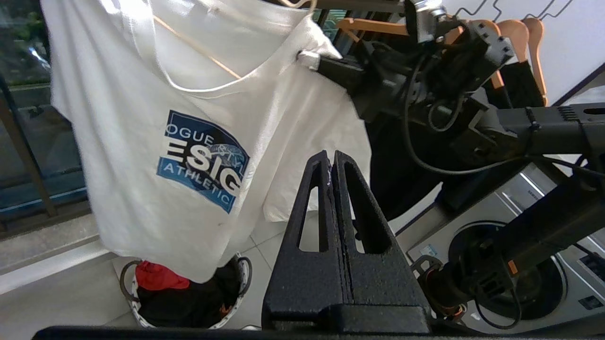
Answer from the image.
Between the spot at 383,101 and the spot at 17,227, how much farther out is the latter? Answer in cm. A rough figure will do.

about 66 centimetres

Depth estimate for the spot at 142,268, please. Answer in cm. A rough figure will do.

about 104 centimetres

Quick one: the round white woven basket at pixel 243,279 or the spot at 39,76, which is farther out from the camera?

the round white woven basket at pixel 243,279

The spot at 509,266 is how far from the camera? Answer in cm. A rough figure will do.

about 55 centimetres

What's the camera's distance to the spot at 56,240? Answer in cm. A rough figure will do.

about 108 centimetres

